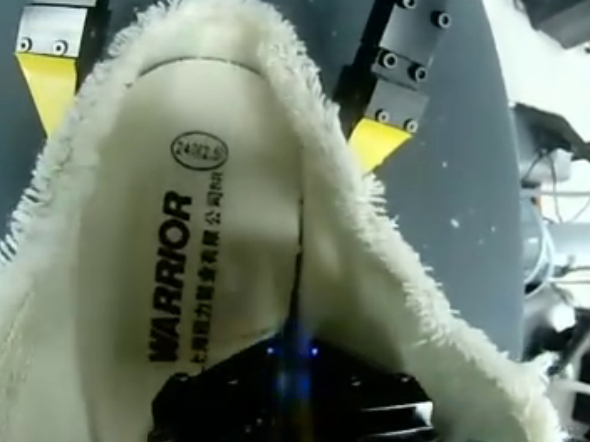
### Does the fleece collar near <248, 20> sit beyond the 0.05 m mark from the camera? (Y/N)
Y.

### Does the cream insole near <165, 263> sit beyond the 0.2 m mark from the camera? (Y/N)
N.

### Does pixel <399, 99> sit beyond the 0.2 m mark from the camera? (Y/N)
N.

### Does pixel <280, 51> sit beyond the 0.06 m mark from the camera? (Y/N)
Y.

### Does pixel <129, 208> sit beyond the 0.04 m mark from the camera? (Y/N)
Y.

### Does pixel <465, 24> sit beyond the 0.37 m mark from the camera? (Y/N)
N.

